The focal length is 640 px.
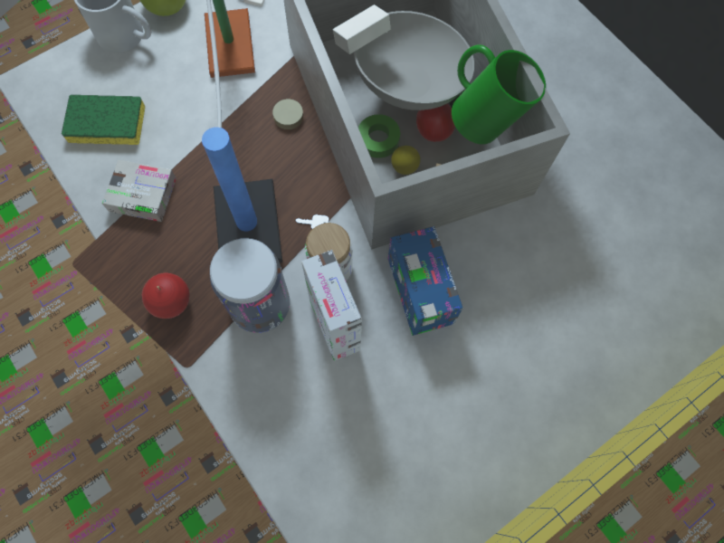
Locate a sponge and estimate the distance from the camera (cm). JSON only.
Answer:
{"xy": [103, 119], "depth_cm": 96.5}

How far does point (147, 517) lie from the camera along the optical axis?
1.655 meters

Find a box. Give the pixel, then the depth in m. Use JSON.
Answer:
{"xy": [333, 304], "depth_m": 0.730}

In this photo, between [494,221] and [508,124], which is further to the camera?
[494,221]

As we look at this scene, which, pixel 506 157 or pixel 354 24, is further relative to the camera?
pixel 354 24

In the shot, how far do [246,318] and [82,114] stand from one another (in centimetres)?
43.5

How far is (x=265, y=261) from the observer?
2.504ft

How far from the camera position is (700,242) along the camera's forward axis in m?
0.938

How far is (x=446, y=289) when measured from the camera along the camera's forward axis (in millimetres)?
823

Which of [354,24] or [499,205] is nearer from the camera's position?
[354,24]

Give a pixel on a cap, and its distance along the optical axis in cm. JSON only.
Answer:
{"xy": [288, 114], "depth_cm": 98.3}

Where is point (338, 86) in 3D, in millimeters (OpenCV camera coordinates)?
(-31, -236, 819)

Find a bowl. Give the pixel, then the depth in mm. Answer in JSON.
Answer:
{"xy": [414, 61], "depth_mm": 980}

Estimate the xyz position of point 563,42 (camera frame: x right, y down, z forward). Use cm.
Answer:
(33.1, -37.7, 105.6)

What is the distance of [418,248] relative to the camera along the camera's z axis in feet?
2.761

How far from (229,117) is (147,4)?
229 millimetres

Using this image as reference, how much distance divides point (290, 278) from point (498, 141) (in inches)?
15.03

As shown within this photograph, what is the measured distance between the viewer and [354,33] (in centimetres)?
88.2

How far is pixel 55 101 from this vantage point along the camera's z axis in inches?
39.53

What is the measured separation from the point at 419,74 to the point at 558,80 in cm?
23.7

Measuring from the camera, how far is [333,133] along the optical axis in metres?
0.911
